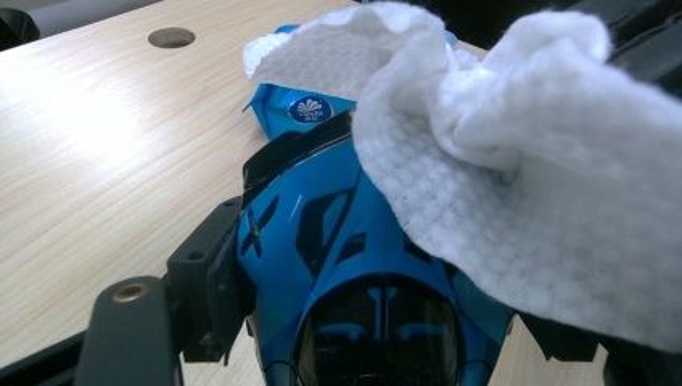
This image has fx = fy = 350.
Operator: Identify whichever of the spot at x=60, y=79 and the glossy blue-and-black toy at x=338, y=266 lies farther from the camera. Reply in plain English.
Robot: In terms of distance to the camera, between the spot at x=60, y=79 and the glossy blue-and-black toy at x=338, y=266 the larger belongs to the spot at x=60, y=79.
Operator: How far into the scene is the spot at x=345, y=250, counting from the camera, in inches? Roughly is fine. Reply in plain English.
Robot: Relative to the camera, the spot at x=345, y=250 sits at a depth of 3 inches.
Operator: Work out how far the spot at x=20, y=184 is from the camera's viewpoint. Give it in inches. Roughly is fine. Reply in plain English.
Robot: Relative to the camera, the spot at x=20, y=184 sits at a depth of 10 inches.
